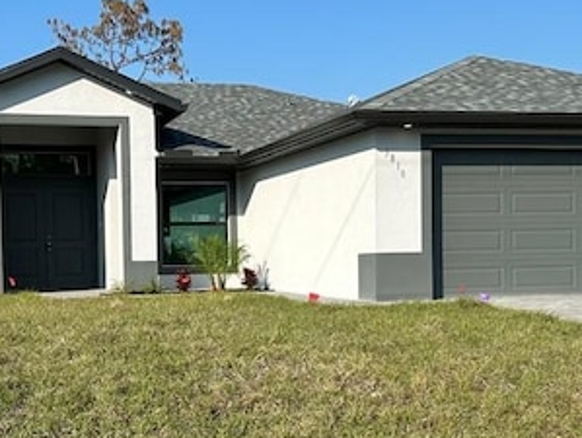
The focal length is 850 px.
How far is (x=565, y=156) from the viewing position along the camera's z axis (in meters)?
13.1

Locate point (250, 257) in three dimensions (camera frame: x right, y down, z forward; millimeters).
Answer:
(-777, 736, 16029)

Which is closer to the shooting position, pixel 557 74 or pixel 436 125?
pixel 436 125

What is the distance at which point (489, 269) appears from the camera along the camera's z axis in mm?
12578

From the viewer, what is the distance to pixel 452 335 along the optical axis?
7358 millimetres

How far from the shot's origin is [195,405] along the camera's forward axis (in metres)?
5.15

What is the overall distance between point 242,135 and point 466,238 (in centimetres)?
599

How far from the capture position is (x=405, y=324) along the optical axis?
7.99m

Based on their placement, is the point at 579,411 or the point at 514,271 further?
the point at 514,271

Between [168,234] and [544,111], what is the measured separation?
6.91m

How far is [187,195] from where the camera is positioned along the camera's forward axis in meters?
16.3

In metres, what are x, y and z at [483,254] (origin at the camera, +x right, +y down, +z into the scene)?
(2.72, 0.52, 12.57)

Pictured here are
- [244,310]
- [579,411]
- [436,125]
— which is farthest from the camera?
[436,125]

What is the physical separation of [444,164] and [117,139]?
5421 millimetres

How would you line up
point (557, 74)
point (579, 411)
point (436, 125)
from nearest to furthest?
point (579, 411)
point (436, 125)
point (557, 74)

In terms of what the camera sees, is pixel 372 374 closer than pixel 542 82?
Yes

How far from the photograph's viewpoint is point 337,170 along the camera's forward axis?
1298 cm

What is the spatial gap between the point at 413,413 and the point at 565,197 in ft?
28.1

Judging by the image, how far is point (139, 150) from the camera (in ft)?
46.6

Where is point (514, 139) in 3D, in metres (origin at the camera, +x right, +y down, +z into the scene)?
(3.16, -1.11, 12.80)

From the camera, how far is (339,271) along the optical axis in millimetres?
12811

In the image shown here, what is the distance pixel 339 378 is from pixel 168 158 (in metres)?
9.72

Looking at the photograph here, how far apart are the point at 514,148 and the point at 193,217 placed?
20.2ft
